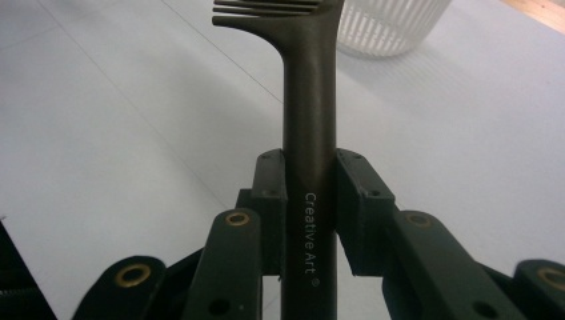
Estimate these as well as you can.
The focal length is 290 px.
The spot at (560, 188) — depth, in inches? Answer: That's 8.8 in.
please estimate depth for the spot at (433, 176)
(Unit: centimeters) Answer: That's 22.0 cm.
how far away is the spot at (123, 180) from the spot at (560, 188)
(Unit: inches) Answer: roughly 12.9 in
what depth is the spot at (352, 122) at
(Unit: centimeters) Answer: Approximately 23.9 cm.
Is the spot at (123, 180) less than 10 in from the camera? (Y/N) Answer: Y.
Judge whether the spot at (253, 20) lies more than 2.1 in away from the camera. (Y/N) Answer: Y.
